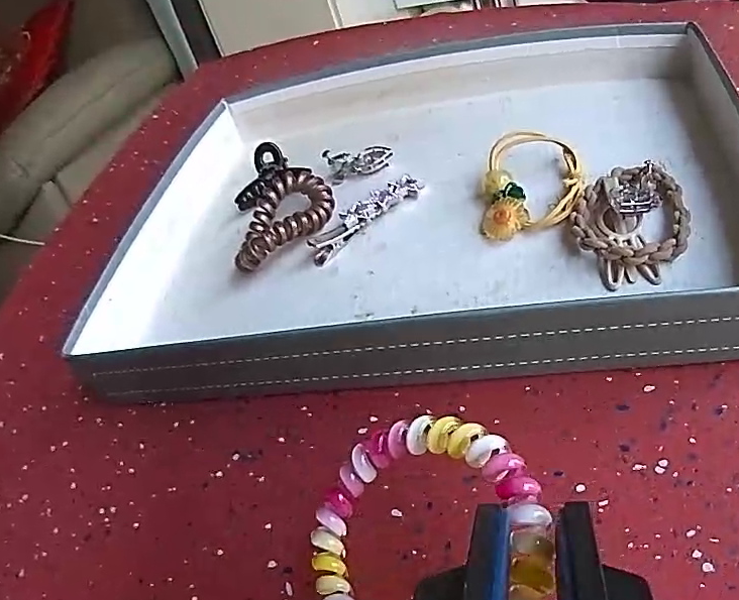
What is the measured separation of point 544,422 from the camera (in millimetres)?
190

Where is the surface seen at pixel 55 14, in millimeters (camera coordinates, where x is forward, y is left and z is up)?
(1274, 811, 698)

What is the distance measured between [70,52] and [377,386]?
1485 millimetres

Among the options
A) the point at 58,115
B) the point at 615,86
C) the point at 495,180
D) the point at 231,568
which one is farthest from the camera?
the point at 58,115

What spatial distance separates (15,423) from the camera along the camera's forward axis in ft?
0.981

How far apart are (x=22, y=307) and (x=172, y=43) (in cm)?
94.7

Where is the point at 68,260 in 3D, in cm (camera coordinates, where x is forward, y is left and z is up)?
(39.9, 21.3, 3.2)

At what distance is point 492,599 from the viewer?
0.277ft

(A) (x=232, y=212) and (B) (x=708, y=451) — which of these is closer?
(B) (x=708, y=451)

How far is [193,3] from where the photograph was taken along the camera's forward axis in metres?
1.073

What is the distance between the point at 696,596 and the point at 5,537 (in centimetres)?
28.7

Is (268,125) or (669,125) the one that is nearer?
(669,125)

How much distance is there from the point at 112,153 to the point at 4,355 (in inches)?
32.76

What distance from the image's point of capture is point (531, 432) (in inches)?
7.43

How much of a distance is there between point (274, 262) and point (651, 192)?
6.71 inches

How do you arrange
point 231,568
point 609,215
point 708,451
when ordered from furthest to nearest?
point 609,215 → point 231,568 → point 708,451

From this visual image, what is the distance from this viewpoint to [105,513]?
0.753 ft

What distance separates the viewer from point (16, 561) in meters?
0.231

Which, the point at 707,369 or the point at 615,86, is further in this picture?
the point at 615,86

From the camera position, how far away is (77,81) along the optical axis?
3.331 feet

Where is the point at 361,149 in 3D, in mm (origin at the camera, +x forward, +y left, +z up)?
(338, 6, 82)

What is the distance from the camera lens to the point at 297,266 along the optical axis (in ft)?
0.927
